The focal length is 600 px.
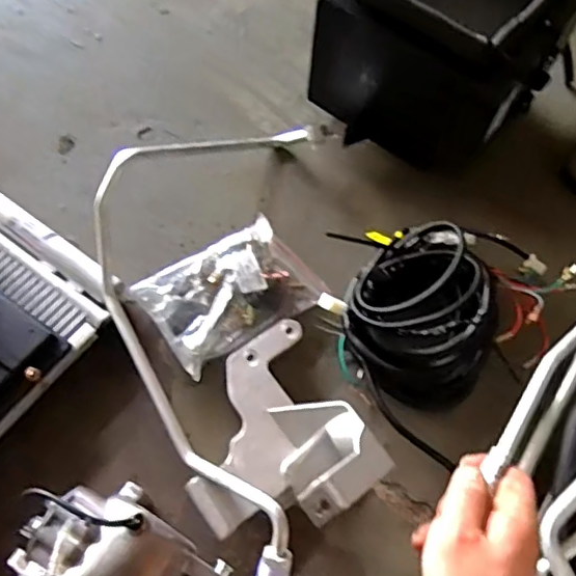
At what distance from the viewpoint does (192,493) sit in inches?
21.42

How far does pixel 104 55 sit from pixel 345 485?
2.133 feet

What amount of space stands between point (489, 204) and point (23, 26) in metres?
0.652

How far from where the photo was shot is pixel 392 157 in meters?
0.725

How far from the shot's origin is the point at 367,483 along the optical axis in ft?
1.418

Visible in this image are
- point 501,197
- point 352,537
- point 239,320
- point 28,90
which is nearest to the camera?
point 352,537

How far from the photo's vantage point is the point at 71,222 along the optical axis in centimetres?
69.6

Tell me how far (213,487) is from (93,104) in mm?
503

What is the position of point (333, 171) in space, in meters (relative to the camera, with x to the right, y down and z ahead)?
(0.055, -0.140, 0.730)

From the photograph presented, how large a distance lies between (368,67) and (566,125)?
295 millimetres

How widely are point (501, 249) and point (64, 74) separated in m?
0.588

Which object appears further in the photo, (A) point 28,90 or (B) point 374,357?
(A) point 28,90

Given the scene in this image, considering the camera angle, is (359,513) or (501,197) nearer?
(359,513)

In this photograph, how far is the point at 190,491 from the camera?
1.786ft

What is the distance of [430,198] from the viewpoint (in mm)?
714

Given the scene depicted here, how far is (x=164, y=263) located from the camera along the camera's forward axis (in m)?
0.674

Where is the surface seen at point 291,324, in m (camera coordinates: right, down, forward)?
(0.003, 0.038, 0.631)

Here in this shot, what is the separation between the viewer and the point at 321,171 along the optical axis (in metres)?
0.729

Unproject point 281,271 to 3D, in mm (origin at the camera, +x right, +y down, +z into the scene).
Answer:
(-7, -18, 662)

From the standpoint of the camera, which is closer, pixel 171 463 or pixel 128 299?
pixel 171 463

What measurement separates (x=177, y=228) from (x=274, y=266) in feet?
0.398

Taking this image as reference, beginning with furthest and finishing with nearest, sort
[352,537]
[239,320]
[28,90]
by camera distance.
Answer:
[28,90] > [239,320] > [352,537]

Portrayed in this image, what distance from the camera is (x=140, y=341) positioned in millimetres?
631
